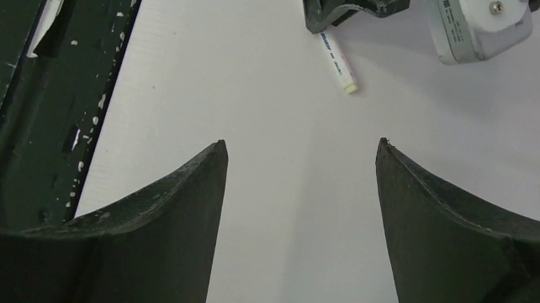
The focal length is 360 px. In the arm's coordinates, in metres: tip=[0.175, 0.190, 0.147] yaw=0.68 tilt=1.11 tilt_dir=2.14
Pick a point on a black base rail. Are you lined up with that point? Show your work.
Black base rail: pixel (23, 53)
Spot straight below the gripper: (263, 169)
Gap right in the picture ≈ -0.175 m
Gap up in the picture ≈ 0.080 m
Picture right, in the arm's axes = (cos(yaw), sin(yaw)) = (cos(0.68), sin(0.68)) = (0.778, 0.629)
Picture up, in the arm's axes = (-sin(yaw), cos(yaw)) = (-0.629, 0.778)
Move = gap right × picture right + gap up × picture up = -0.175 × (0.778, 0.629) + 0.080 × (-0.629, 0.778) = (-0.186, -0.048) m
New position = tip + move = (0.175, 0.190) + (-0.186, -0.048) = (-0.011, 0.142) m
Length of the move = √((-0.186)² + (-0.048)²) = 0.192 m
Lined up (within 0.02 m)? 0.192 ≥ 0.02, so no
